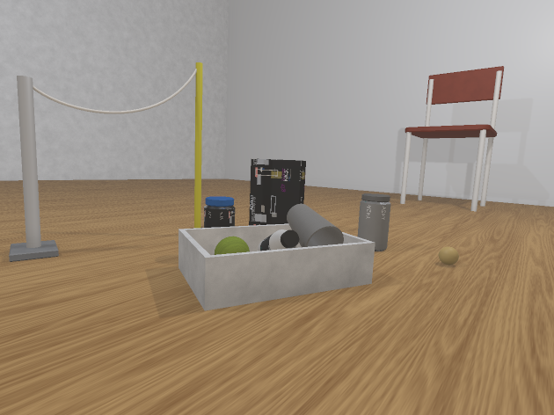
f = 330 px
<question>Give the depth of the box located at (275, 190) relative to the camera. No need to be exact.</question>
<answer>97 centimetres.</answer>
<question>I need the actual distance from the ball located at (448, 255) to the jar located at (375, 219), not the on-screen one. No need to be exact.</question>
<answer>18 centimetres.</answer>
<question>please estimate depth for the ball located at (448, 255)
No need to be exact.</question>
<answer>70 centimetres.</answer>
<question>Let me know how far beyond the spot at (185, 231) the jar located at (375, 219) sits along the viewing direction. No need to be exact.</question>
<answer>20 centimetres.</answer>
<question>Looking at this photo, what's the depth of the cup located at (310, 225)? No need to be exact.</question>
<answer>57 centimetres.</answer>
<question>What's the distance to the spot at (533, 179) from the camera position? No need to be exact.</question>
<answer>230 centimetres.</answer>
<question>From where this photo was taken, how far away is the spot at (316, 271)? No need to be exact.</question>
<answer>52 centimetres.</answer>
